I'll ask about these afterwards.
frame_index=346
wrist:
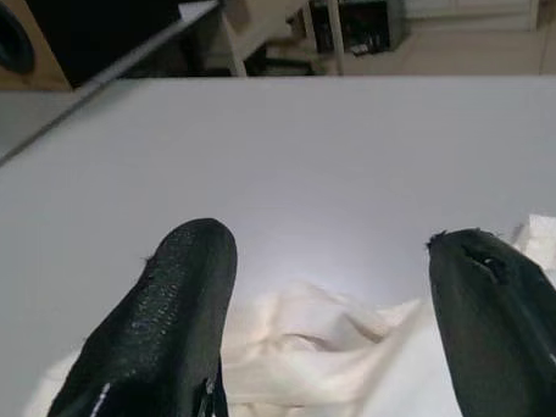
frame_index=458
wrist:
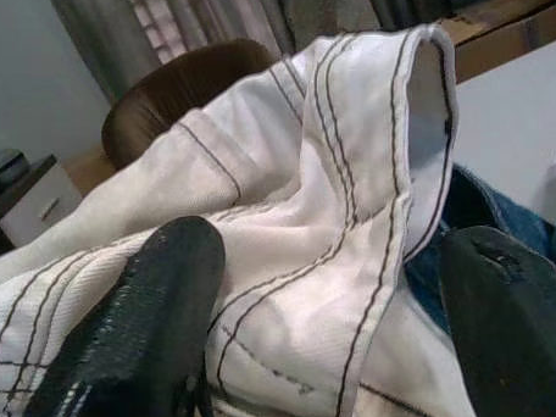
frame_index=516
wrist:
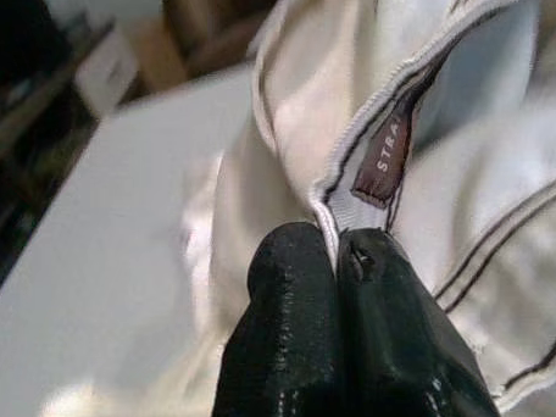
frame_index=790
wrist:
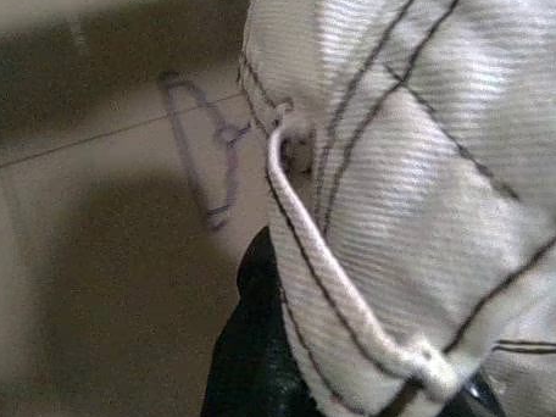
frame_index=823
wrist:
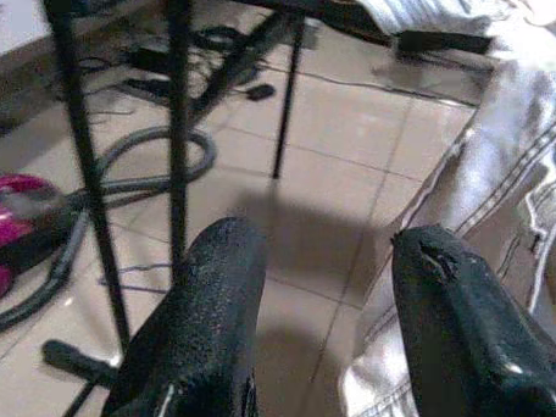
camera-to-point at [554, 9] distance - 421 millimeters
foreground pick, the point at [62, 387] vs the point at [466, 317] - The point at [466, 317]
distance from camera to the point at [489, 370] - 60 millimeters
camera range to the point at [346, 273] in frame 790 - 61 millimeters
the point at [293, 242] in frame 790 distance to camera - 63 millimeters
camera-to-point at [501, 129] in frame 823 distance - 320 millimeters
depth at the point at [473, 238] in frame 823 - 331 millimeters
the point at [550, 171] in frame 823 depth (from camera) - 284 millimeters
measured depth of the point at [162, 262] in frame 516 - 421 millimeters
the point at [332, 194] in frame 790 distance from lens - 65 millimeters
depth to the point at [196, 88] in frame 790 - 901 millimeters
